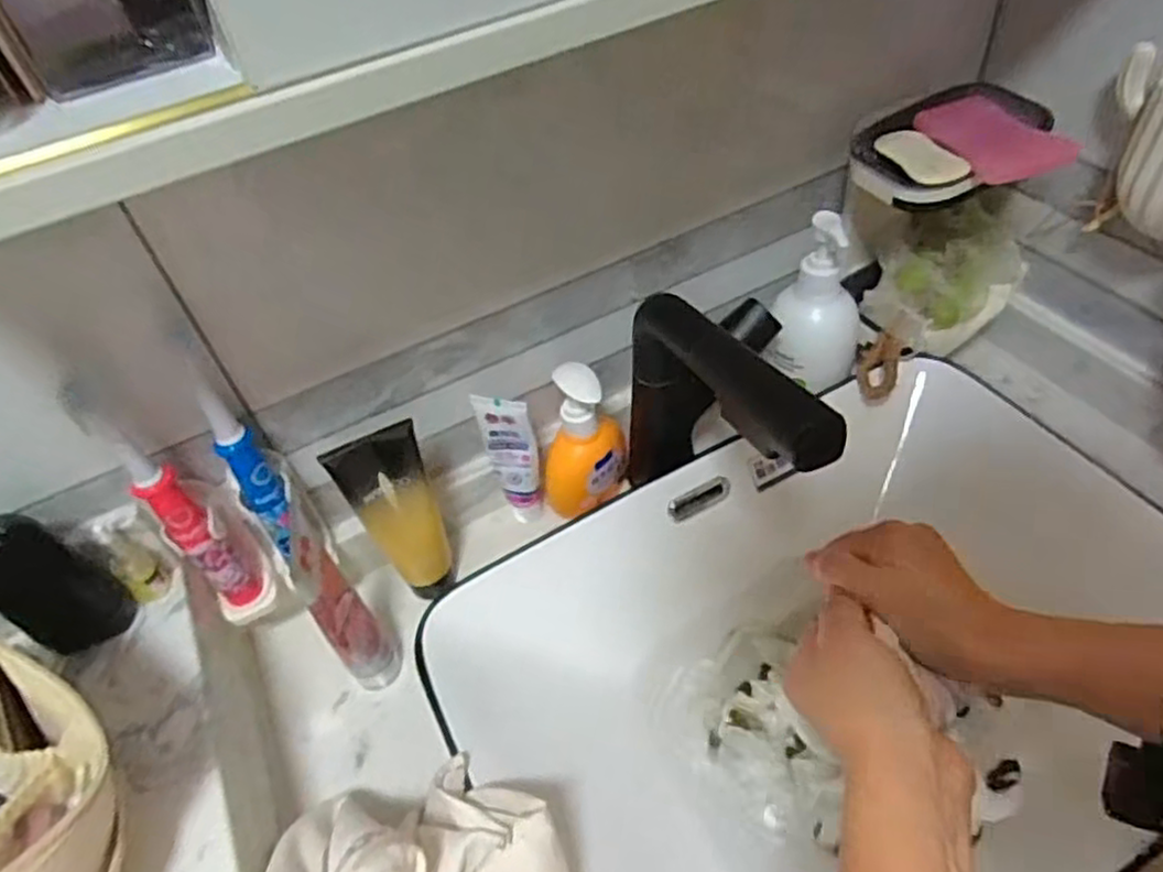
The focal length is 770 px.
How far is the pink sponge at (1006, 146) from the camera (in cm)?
51.5
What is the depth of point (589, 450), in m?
0.550
